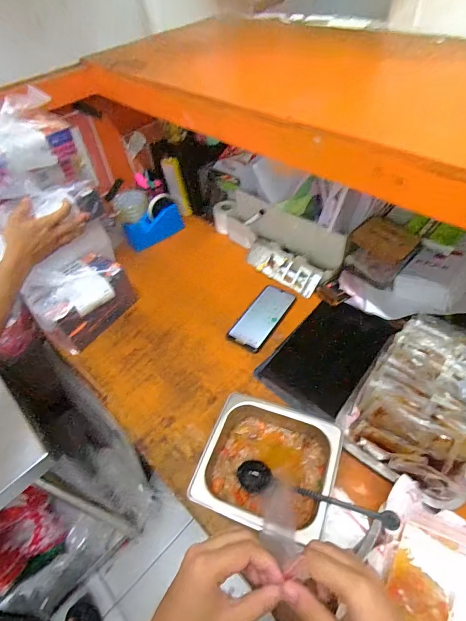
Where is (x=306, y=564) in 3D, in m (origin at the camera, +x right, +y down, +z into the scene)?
(0.058, 0.201, 0.278)

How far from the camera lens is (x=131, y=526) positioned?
3.849 ft

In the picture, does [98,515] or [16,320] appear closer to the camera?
[16,320]

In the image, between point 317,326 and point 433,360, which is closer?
point 433,360

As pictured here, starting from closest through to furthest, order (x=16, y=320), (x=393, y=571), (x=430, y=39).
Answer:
(x=393, y=571)
(x=430, y=39)
(x=16, y=320)

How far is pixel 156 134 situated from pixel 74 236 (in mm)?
460

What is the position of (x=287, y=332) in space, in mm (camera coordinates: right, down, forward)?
(113, 47, 730)

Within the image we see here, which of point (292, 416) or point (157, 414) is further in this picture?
point (157, 414)

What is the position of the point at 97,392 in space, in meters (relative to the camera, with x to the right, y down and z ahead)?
(-0.263, 0.161, 0.687)

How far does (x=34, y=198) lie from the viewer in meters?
0.689

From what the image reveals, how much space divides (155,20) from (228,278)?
35.79 inches

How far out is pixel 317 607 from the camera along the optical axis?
0.270m

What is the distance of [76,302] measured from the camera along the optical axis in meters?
0.706

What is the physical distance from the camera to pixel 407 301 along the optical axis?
0.729 metres

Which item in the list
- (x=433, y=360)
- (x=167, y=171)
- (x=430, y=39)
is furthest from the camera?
(x=167, y=171)

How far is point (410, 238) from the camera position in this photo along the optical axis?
0.726 metres

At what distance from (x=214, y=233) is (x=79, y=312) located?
44.4 cm

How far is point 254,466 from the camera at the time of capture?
491 millimetres

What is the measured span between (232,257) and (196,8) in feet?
2.808

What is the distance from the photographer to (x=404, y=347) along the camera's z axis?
59.6cm

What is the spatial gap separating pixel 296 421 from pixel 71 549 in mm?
940

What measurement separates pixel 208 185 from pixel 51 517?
3.487 ft

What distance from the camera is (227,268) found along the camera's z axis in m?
0.902
